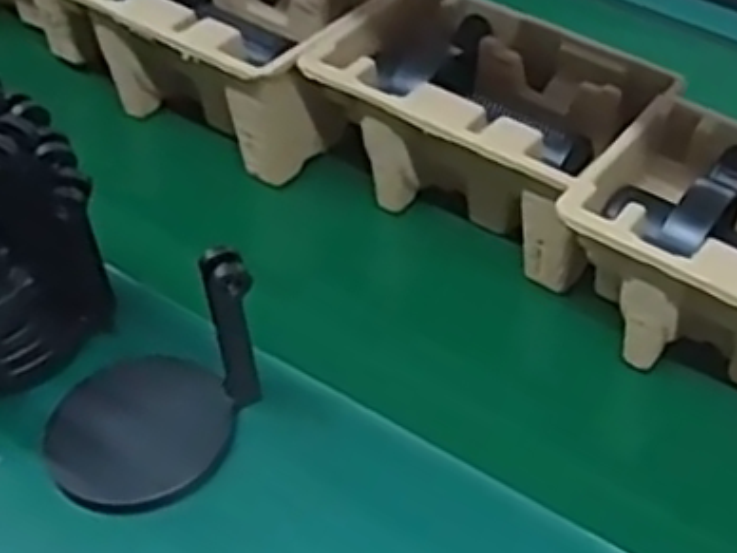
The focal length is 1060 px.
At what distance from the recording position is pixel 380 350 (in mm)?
831

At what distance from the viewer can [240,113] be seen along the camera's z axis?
75.3 cm

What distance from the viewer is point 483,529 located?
0.585 m

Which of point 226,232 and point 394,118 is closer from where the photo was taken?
point 394,118

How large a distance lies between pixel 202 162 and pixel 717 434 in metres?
0.453

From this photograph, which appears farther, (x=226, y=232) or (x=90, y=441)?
(x=226, y=232)

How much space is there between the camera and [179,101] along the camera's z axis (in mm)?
853

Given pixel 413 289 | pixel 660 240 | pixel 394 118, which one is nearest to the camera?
pixel 660 240

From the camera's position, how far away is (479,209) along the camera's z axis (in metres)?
0.740

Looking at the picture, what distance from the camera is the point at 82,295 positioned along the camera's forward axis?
670 millimetres

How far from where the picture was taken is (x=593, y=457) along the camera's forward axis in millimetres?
718

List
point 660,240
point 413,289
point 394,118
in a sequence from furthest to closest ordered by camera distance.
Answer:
point 413,289, point 394,118, point 660,240

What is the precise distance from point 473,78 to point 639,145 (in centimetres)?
15.2

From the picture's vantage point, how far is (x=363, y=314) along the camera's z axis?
0.831 m

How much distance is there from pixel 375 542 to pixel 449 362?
23.4 centimetres

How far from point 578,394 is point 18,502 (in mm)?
348

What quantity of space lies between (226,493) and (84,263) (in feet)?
0.531

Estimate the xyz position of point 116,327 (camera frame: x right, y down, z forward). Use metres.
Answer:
(-0.154, 0.032, 0.698)

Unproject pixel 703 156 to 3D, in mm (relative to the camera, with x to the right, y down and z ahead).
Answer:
(214, -77, 655)

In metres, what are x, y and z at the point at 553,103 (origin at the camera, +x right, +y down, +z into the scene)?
(0.131, -0.123, 0.744)

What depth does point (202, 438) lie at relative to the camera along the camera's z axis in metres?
0.622

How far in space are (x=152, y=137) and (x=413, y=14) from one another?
250 mm

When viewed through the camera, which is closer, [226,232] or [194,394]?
[194,394]
